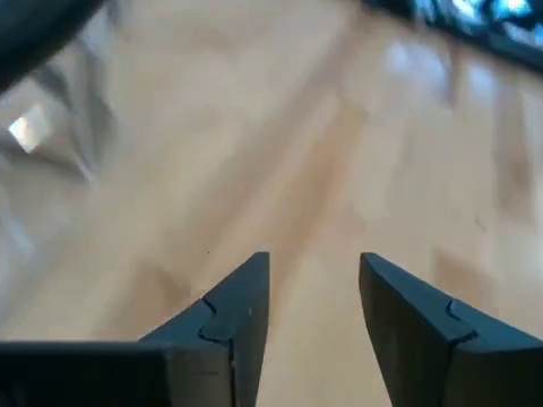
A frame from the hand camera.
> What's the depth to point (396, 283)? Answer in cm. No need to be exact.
Roughly 8 centimeters
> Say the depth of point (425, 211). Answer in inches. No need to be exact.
Roughly 12 inches
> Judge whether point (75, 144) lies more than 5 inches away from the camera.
Yes
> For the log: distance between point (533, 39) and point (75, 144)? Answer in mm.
Roughly 652 millimeters
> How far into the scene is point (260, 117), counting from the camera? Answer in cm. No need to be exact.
Roughly 33 centimeters
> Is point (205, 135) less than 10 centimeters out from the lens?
No
